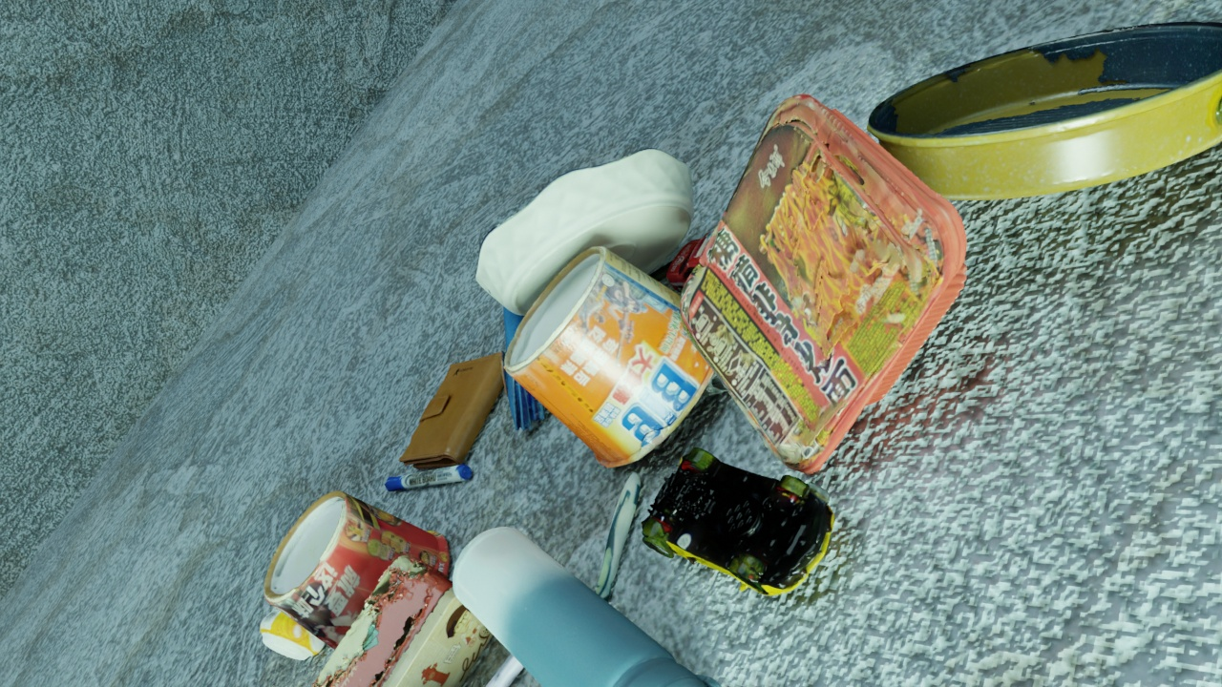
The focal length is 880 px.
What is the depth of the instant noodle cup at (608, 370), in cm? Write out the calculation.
Endpoints: (544, 288), (683, 420)
Real span ≈ 14.8 cm
Span in pixels = sqrt((683 - 544)^2 + (420 - 288)^2) = 192 px
Depth = focal length * real span / span in pixels = 880 * 14.8 / 192 = 67.8 cm
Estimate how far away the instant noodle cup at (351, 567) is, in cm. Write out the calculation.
Endpoints: (394, 515), (308, 633)
Real span ≈ 12.8 cm
Span in pixels = sqrt((394 - 308)^2 + (633 - 515)^2) = 146 px
Depth = focal length * real span / span in pixels = 880 * 12.8 / 146 = 77.2 cm
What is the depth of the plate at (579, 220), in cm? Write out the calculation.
Endpoints: (475, 270), (692, 196)
Real span ≈ 19.8 cm
Span in pixels = sqrt((692 - 475)^2 + (270 - 196)^2) = 229 px
Depth = focal length * real span / span in pixels = 880 * 19.8 / 229 = 76.1 cm
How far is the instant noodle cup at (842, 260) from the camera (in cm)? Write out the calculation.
Endpoints: (897, 159), (724, 387)
Real span ≈ 17.3 cm
Span in pixels = sqrt((897 - 724)^2 + (387 - 159)^2) = 286 px
Depth = focal length * real span / span in pixels = 880 * 17.3 / 286 = 53.2 cm
